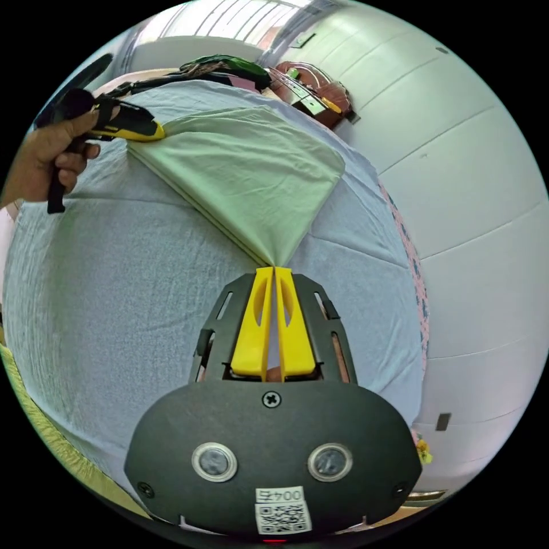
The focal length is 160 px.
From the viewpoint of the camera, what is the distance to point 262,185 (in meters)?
0.202

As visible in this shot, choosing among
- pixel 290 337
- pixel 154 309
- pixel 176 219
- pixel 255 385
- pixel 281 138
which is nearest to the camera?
pixel 255 385

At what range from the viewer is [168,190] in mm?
148

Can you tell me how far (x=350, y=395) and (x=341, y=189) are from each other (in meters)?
0.418

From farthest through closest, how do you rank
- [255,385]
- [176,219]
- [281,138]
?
[281,138], [176,219], [255,385]

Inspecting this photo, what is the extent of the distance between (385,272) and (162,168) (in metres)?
0.472

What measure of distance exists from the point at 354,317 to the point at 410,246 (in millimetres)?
691

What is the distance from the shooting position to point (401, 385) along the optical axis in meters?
0.287

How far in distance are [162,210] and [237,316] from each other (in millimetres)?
154

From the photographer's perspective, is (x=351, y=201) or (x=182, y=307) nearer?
(x=182, y=307)

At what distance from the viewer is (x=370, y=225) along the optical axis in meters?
0.368

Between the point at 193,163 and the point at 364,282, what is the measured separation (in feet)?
1.108

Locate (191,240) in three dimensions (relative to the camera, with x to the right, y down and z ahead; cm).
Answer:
(-8.8, -4.0, 15.1)

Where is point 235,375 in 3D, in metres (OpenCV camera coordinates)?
(-0.017, 0.042, 0.060)

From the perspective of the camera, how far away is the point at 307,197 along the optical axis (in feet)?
0.786

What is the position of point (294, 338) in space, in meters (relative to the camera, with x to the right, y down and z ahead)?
(0.009, 0.028, 0.071)

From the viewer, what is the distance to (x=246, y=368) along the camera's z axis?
0.196ft

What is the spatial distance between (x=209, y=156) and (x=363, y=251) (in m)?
0.326

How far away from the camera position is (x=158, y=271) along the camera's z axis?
12.8cm

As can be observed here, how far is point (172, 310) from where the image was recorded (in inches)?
5.01

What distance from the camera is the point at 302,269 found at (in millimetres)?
210

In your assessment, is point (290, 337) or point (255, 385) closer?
point (255, 385)

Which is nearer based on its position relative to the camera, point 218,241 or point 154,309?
point 154,309
